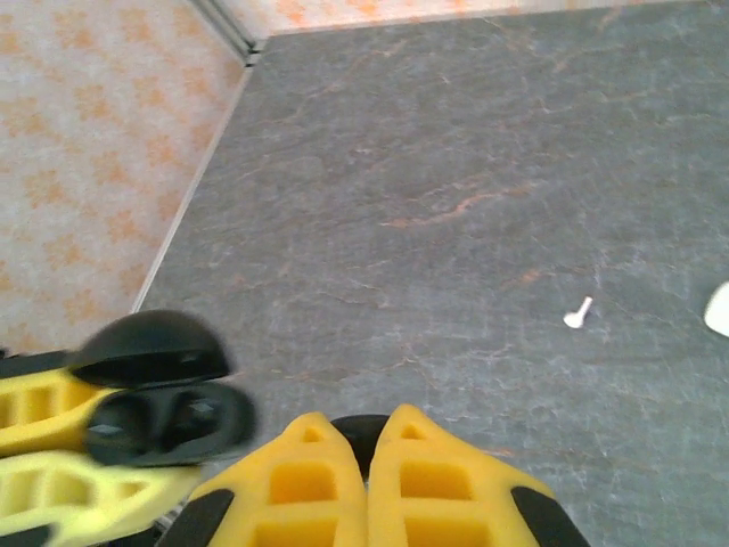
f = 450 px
Question: What's the distance to the case at (171, 422) from the camera position?
(A) 12 cm
(B) 22 cm
Answer: A

Question: how far away is the spot at pixel (415, 56) from the camera in this shot
(A) 62 cm
(B) 41 cm
(C) 27 cm
(D) 94 cm
Answer: A

Question: How far is the spot at pixel (95, 119) from where the picture was taken?
(A) 33 cm
(B) 66 cm
(C) 133 cm
(D) 16 cm
Answer: B

Question: Can you estimate how far the spot at pixel (95, 119) is from the case at (171, 422)?
(A) 34 cm
(B) 70 cm
Answer: B

Question: Do you think the spot at pixel (142, 233) or the spot at pixel (41, 304) is closer to the camera?
(A) the spot at pixel (41, 304)
(B) the spot at pixel (142, 233)
Answer: A

Question: Next, the distance between the spot at pixel (38, 467) and the spot at pixel (414, 422).
(A) 23 cm
(B) 2 cm
(C) 11 cm
(D) 5 cm
Answer: C

